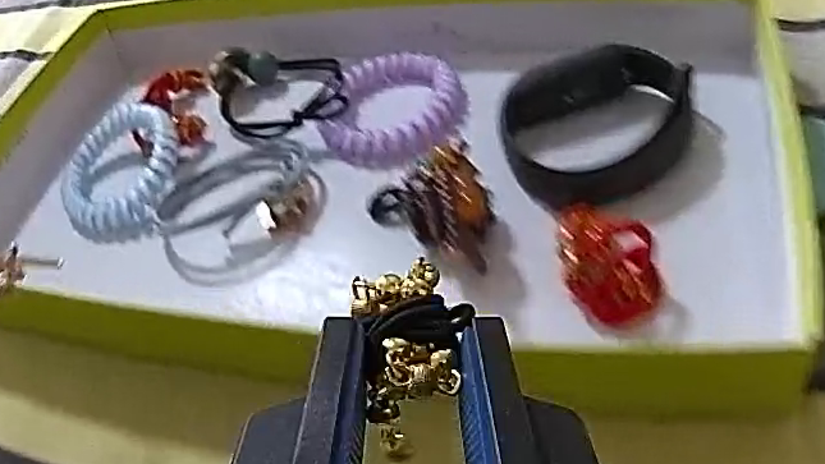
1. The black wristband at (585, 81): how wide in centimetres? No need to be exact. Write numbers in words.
six centimetres
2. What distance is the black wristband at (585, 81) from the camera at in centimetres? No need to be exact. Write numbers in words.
twenty-five centimetres
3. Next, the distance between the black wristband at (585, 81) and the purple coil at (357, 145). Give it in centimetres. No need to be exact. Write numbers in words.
eight centimetres
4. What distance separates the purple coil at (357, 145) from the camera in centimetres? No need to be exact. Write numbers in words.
twenty-six centimetres
